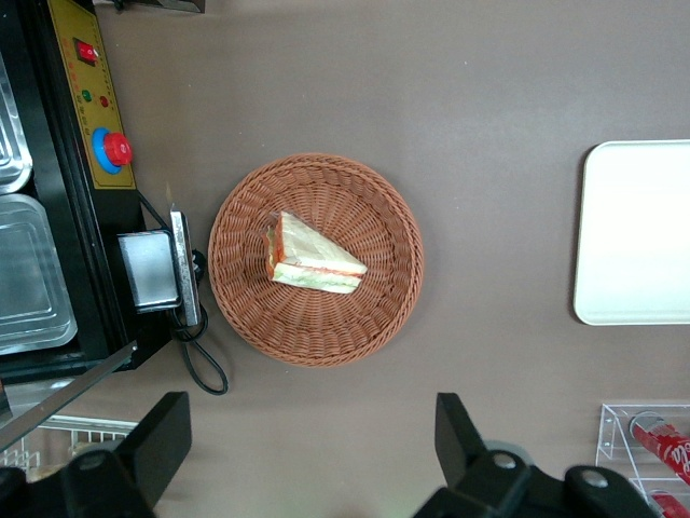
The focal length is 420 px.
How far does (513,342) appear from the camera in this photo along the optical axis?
0.64 meters

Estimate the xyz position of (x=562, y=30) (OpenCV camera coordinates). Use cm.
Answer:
(28.7, -31.3, 55.7)

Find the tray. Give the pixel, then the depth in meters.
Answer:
(636, 232), 0.598 meters

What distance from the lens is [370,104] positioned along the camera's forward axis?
1.898 feet

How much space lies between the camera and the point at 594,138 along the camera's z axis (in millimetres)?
580

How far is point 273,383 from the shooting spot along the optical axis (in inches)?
25.88

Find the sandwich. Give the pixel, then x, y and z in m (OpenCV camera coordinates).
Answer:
(313, 259), at (-0.042, -0.006, 0.510)

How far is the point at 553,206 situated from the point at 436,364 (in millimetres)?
289

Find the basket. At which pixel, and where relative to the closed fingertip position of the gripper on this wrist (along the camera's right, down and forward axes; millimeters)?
(367,205), offset (39, -135, 423)

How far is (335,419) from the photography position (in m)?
0.67

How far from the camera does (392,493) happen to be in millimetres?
689

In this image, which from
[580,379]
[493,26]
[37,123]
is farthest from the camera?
[580,379]

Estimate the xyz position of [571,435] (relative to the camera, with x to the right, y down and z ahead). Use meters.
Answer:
(0.357, 0.272, 0.661)

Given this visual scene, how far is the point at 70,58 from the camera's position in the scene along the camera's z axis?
19.17 inches

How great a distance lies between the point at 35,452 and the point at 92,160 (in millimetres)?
507

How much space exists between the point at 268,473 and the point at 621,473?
57.1cm

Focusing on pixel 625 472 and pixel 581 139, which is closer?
pixel 581 139

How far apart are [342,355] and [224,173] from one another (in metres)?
0.31

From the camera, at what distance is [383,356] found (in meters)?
0.65

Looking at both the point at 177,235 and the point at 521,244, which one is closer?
the point at 177,235
